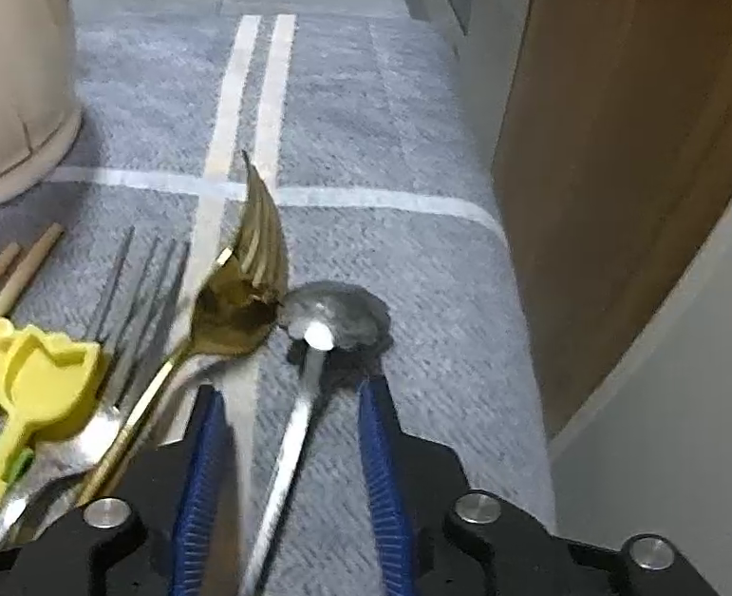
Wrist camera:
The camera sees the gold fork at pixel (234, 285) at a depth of 13.4 centimetres.
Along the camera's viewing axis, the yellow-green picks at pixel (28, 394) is 12.1 centimetres out.
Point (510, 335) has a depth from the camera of 14.8 centimetres.
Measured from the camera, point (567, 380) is 50.8 centimetres away.
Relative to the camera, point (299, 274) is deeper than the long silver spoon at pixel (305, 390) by 2.3 centimetres.
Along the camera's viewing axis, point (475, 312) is 15.0 centimetres out.
